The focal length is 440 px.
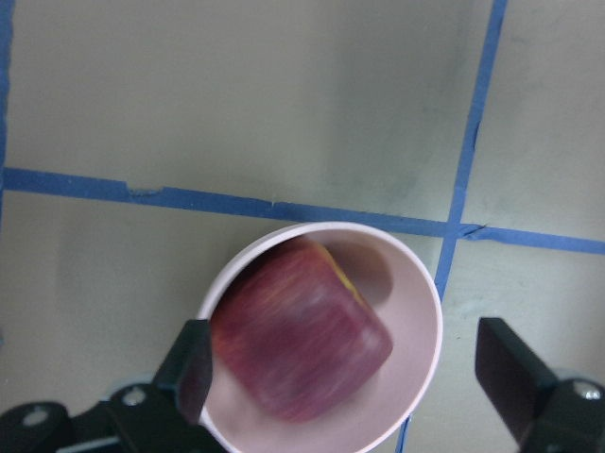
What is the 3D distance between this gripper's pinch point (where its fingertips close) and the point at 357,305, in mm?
54

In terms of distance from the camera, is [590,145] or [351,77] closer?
[351,77]

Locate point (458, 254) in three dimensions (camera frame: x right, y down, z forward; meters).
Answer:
(0.096, 0.019, 0.285)

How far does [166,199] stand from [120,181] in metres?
0.022

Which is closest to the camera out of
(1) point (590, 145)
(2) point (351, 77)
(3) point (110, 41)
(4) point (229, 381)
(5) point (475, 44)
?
(3) point (110, 41)

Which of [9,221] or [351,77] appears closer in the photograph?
[9,221]

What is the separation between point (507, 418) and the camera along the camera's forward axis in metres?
0.122

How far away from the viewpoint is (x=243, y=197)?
9.04 inches

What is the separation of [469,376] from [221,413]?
184 millimetres

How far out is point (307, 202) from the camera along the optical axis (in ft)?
0.797

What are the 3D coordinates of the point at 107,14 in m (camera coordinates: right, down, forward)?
(-0.089, -0.092, 0.193)

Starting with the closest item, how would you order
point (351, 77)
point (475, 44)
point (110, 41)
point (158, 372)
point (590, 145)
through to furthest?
1. point (158, 372)
2. point (110, 41)
3. point (351, 77)
4. point (475, 44)
5. point (590, 145)

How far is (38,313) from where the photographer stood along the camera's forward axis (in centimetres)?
20.7

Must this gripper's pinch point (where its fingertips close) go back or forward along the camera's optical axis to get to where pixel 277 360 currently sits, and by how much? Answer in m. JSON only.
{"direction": "forward", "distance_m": 0.039}

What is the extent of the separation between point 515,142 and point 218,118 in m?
0.188

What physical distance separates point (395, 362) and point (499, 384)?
0.116m

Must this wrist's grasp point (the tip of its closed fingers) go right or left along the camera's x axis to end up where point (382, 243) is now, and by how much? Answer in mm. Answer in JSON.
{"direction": "right", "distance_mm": 24}

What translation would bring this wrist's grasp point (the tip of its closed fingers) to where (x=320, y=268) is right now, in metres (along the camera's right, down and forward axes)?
(-0.006, -0.018, 0.047)

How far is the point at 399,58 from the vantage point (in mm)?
245

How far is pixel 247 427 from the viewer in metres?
0.217

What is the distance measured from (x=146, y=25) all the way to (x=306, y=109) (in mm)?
85

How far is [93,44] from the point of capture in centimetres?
19.4

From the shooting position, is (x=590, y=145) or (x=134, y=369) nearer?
(x=134, y=369)

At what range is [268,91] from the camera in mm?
224

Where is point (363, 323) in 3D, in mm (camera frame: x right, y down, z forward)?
(25, 47, 211)

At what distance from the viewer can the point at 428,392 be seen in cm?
30.0

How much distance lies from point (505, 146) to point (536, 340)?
14.8 cm
